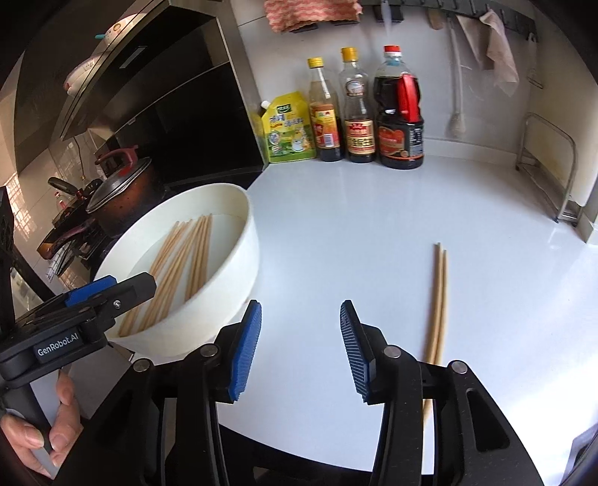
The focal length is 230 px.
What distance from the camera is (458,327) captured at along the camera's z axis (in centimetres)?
18.8

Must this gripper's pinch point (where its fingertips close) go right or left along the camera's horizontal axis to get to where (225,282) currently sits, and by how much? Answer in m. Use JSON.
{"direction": "left", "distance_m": 0.072}

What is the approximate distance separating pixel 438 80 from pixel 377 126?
0.653 feet

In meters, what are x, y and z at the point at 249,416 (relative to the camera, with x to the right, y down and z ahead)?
(-0.048, 0.153, 0.176)

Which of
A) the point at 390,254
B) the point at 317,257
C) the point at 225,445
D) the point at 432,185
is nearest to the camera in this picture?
the point at 225,445

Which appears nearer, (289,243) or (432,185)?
(289,243)

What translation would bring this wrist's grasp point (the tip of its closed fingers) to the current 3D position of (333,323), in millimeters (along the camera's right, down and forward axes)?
(33, 34, 102)

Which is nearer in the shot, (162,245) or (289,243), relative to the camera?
(289,243)

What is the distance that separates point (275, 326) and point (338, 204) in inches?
9.03

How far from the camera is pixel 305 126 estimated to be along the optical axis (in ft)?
1.622

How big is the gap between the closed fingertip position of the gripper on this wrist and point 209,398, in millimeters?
80

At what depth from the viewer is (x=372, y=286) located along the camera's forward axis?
0.825 feet

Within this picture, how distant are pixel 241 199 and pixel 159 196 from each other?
25.0 cm

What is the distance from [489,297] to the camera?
19.7 cm

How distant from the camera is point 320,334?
0.743ft

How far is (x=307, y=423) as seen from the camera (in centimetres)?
16.4

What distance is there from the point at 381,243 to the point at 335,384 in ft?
0.619

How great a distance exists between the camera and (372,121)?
40.0cm

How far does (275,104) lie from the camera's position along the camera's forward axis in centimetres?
48.5

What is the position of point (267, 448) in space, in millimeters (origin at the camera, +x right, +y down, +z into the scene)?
(-29, 174, 151)

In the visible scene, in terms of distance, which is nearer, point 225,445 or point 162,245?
point 225,445

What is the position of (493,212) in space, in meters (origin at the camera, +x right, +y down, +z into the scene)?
(0.324, -0.071, 0.282)

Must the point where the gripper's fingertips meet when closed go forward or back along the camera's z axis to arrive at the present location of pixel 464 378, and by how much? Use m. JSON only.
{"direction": "back", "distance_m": 0.073}

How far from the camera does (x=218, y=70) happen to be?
1.224 feet

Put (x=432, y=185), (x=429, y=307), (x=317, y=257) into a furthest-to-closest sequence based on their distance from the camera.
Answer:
(x=432, y=185), (x=317, y=257), (x=429, y=307)

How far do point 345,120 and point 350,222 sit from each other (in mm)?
248

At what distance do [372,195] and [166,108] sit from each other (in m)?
0.605
